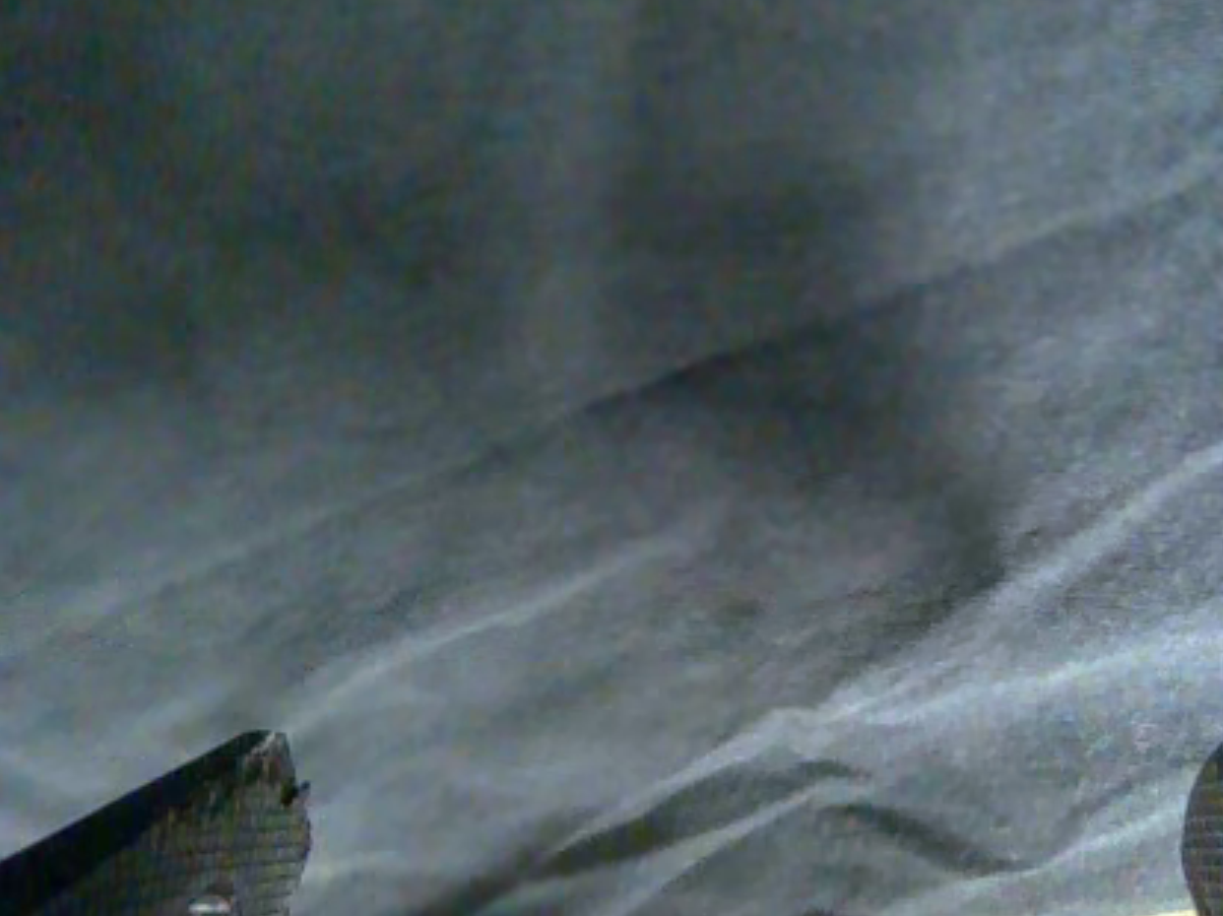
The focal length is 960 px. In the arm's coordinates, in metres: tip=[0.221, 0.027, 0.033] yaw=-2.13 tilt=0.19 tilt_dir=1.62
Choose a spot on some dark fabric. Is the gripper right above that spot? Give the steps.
Dark fabric: at (769, 379)
Going straight down, the gripper lands at: (798, 519)
Error right in the image ≈ -0.004 m
Error up in the image ≈ 0.022 m
Image right, in the arm's axes = (cos(yaw), sin(yaw)) = (cos(-2.13), sin(-2.13)) = (-0.531, -0.848)
Image up, in the arm's axes = (-sin(yaw), cos(yaw)) = (0.848, -0.531)
Move = error right · image right + error up · image up = -0.004 · (-0.531, -0.848) + 0.022 · (0.848, -0.531) = (0.021, -0.008) m
Target = tip + move = (0.221, 0.027) + (0.021, -0.008) = (0.242, 0.019) m
Distance to move = √(0.021² + (-0.008)²) = 0.022 m
Lined up (within 0.02 m)? 0.022 ≥ 0.02, so no
